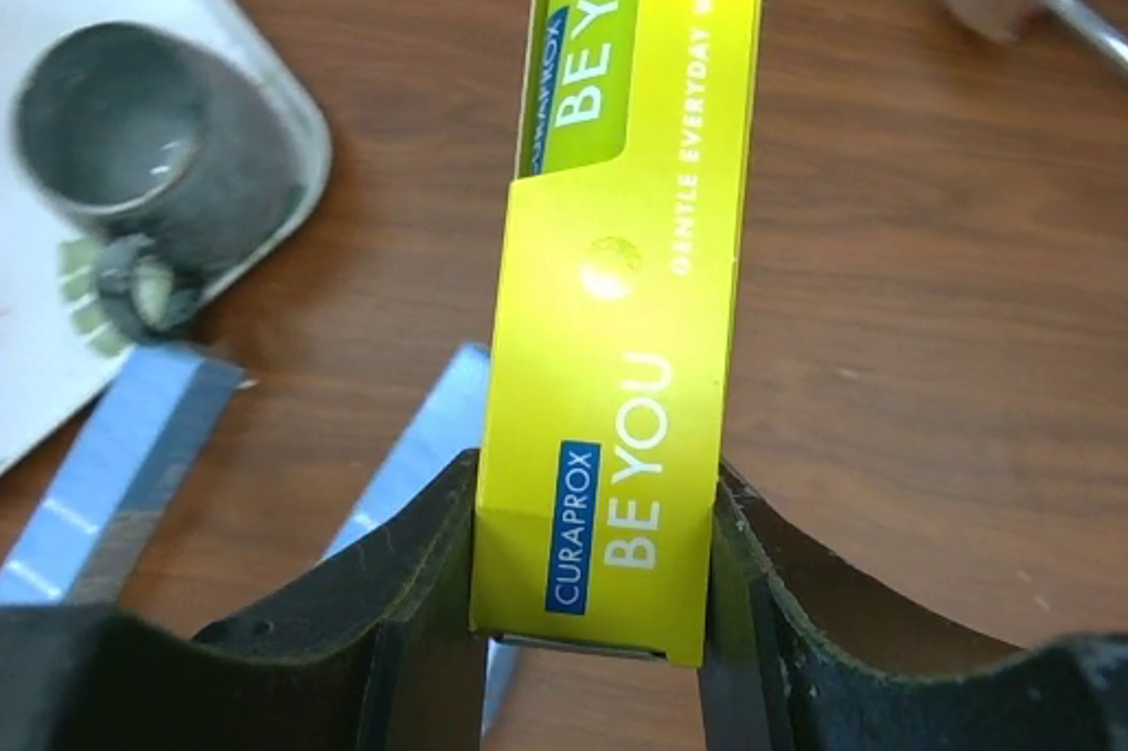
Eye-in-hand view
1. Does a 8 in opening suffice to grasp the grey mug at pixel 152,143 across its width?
Yes
